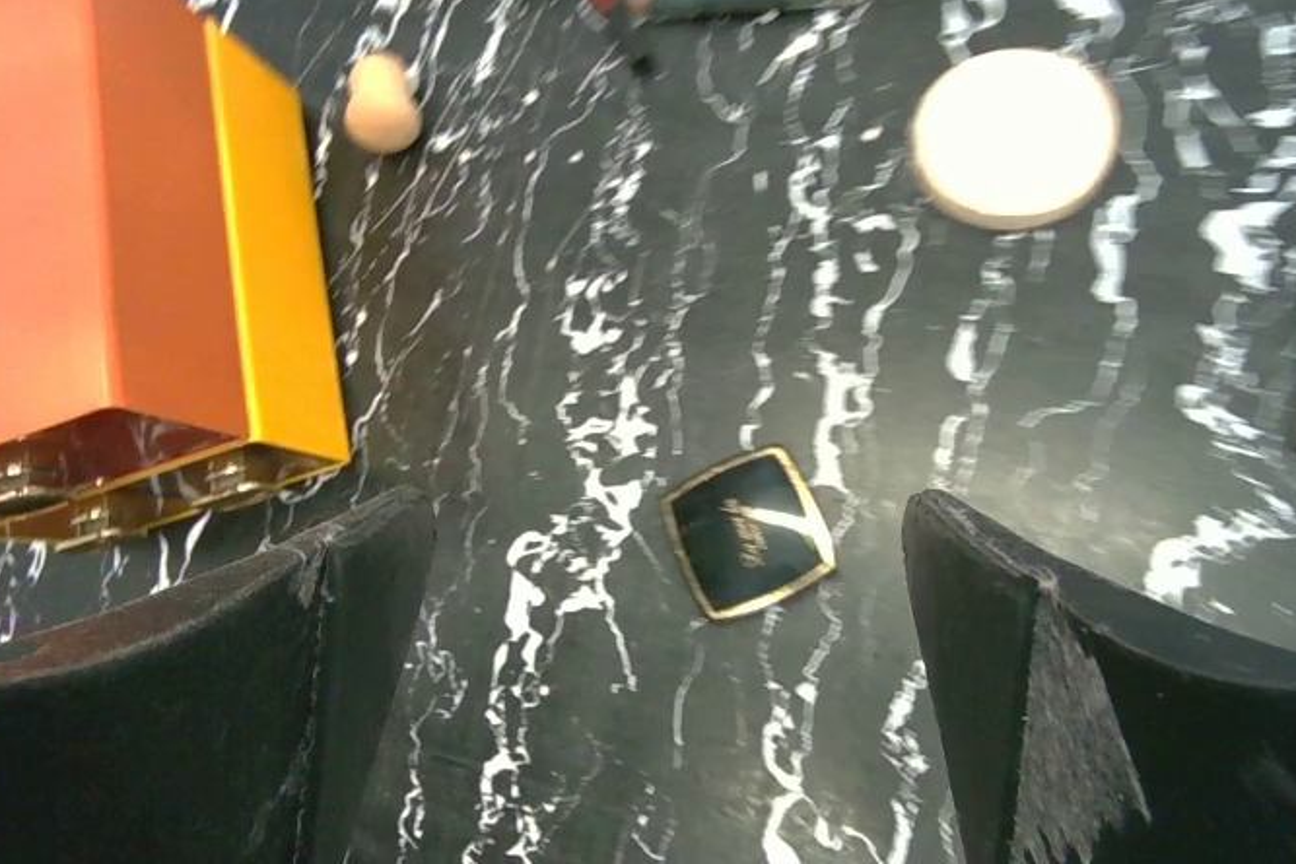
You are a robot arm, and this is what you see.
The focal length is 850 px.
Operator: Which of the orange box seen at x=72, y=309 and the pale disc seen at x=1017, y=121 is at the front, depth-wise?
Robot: the orange box
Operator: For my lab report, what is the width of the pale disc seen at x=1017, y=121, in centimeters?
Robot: 9.2 centimeters
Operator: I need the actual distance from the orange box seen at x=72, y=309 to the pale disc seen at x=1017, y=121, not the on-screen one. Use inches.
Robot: 15.8 inches
